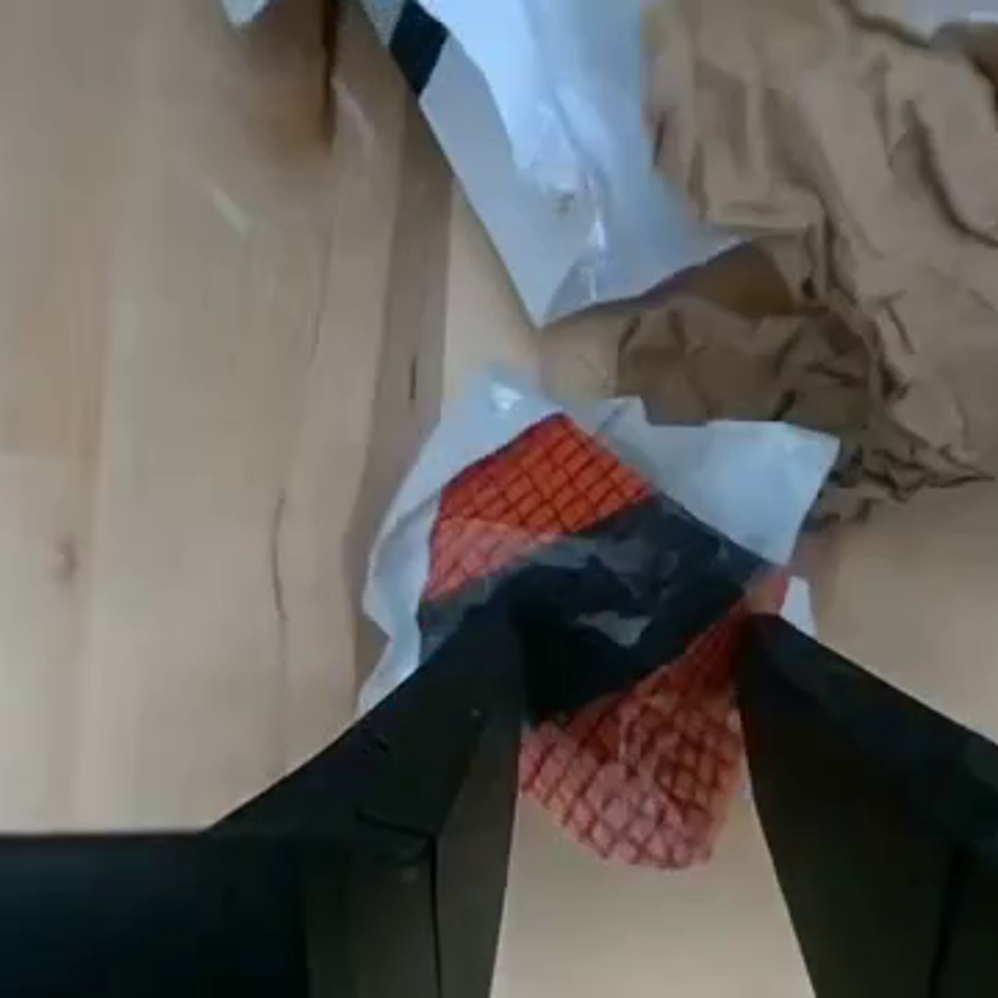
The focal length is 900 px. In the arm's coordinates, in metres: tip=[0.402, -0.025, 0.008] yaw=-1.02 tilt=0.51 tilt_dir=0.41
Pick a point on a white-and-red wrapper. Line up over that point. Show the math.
White-and-red wrapper: at (619, 777)
Going straight down, the gripper lands at: (641, 664)
Offset right in the picture ~ -0.003 m
Offset up in the picture ~ -0.013 m
Picture right, in the arm's axes = (cos(yaw), sin(yaw)) = (cos(-1.02), sin(-1.02)) = (0.523, -0.852)
Picture up, in the arm's axes = (-sin(yaw), cos(yaw)) = (0.852, 0.523)
Move = offset right * picture right + offset up * picture up = -0.003 * (0.523, -0.852) + (-0.013) * (0.852, 0.523) = (-0.013, -0.004) m
New position = tip + move = (0.402, -0.025) + (-0.013, -0.004) = (0.389, -0.029) m
Length of the move = sqrt((-0.013)**2 + (-0.004)**2) = 0.014 m
Already lined up (within 0.02 m)? 0.014 < 0.02, so yes
